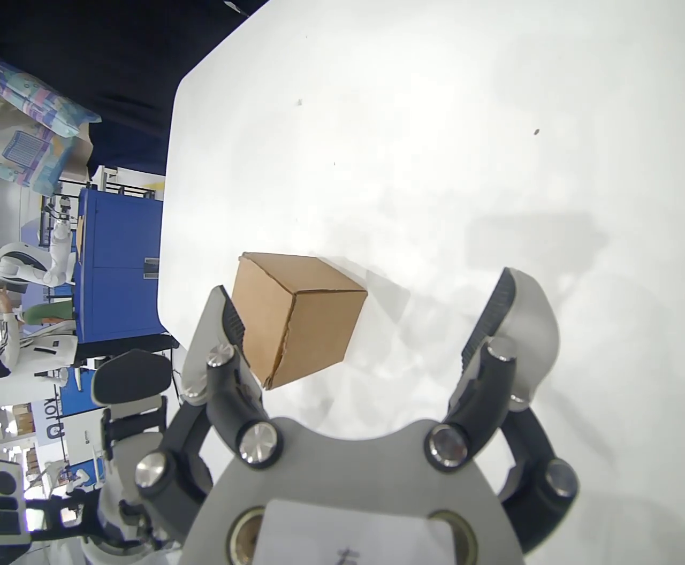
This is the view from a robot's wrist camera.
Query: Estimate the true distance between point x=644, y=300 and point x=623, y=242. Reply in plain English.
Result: ~0.031 m
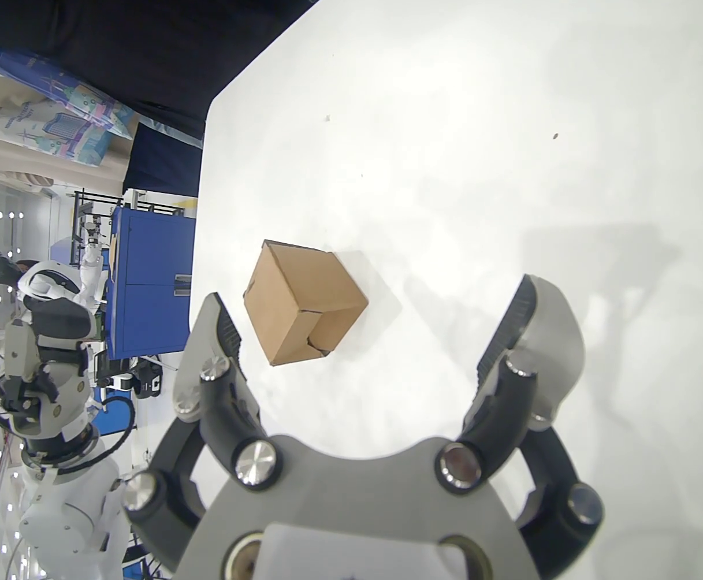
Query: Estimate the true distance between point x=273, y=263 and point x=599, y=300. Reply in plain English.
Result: ~0.232 m
